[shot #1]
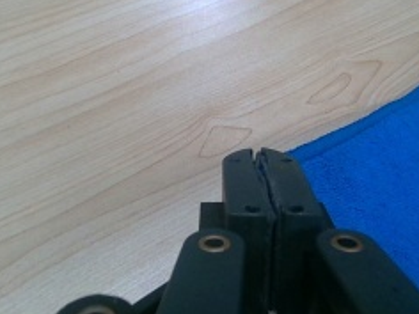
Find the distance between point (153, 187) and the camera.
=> 6.9 in, roughly.
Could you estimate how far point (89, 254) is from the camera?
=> Around 6.2 in.
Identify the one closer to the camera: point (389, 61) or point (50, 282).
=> Point (50, 282), I think.
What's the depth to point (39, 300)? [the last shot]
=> 5.8 in, roughly.
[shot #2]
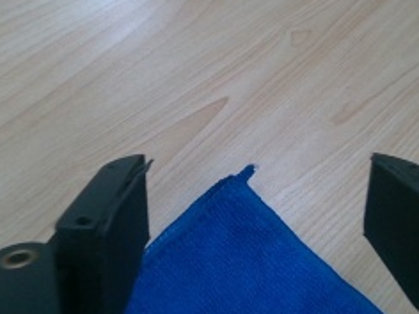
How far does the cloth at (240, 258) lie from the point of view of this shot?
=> Roughly 6.6 in.
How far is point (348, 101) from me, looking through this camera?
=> It's about 9.0 in away.
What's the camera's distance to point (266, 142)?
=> I'd estimate 8.2 in.
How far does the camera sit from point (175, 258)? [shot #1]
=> 6.3 in or so.
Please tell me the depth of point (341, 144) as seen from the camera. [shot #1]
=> The camera is 7.7 in from point (341, 144).
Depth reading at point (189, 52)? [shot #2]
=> 9.4 in, roughly.
